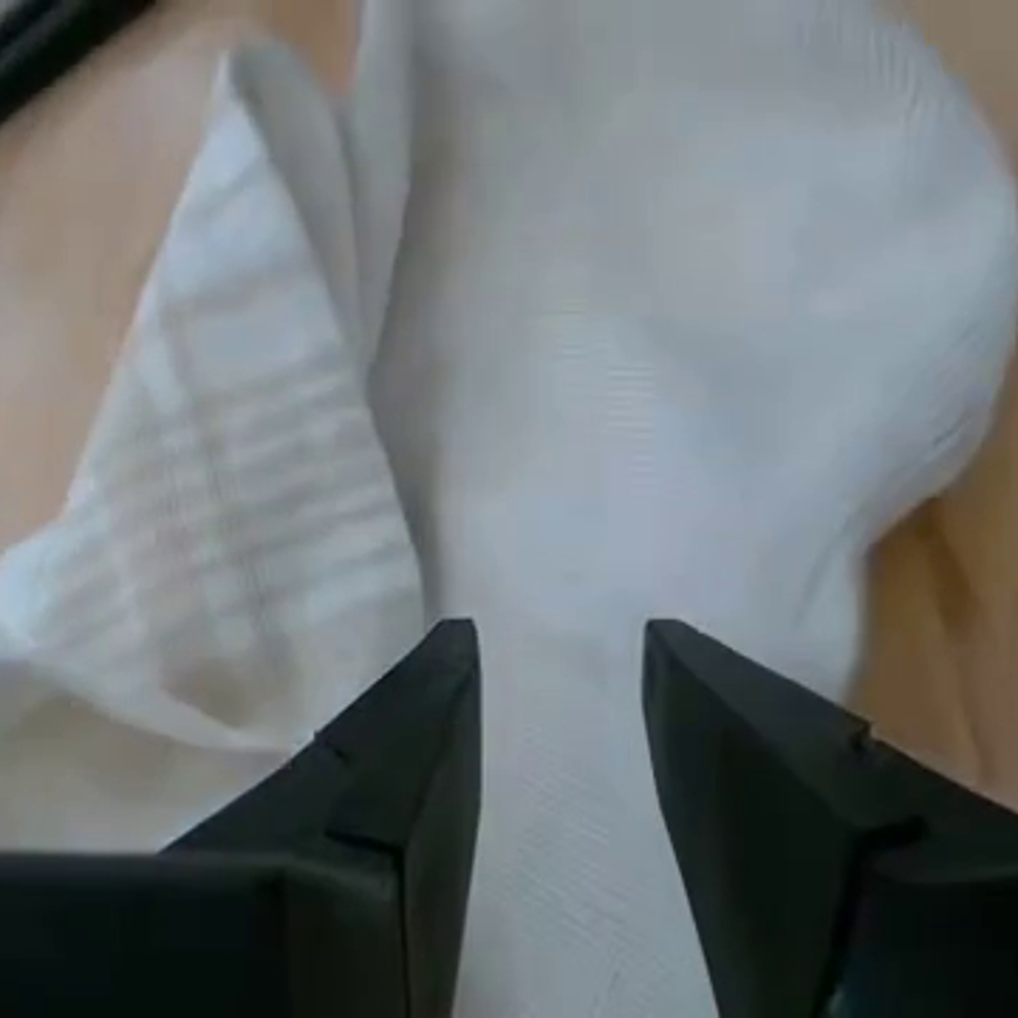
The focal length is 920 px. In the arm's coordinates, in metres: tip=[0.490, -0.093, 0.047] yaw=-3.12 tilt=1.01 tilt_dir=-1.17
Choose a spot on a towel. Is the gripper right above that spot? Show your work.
Towel: pixel (555, 821)
Going straight down, the gripper lands at: (704, 779)
Gap right in the image ~ -0.026 m
Gap up in the image ~ -0.003 m
Image right, in the arm's axes = (cos(yaw), sin(yaw)) = (cos(-3.12), sin(-3.12)) = (-1.000, -0.022)
Image up, in the arm's axes = (-sin(yaw), cos(yaw)) = (0.022, -1.000)
Move = gap right * image right + gap up * image up = -0.026 * (-1.000, -0.022) + (-0.003) * (0.022, -1.000) = (0.026, 0.004) m
New position = tip + move = (0.490, -0.093) + (0.026, 0.004) = (0.516, -0.089) m
Length of the move = sqrt(0.026**2 + 0.004**2) = 0.026 m
Lined up (within 0.02 m)? 0.026 >= 0.02, so no
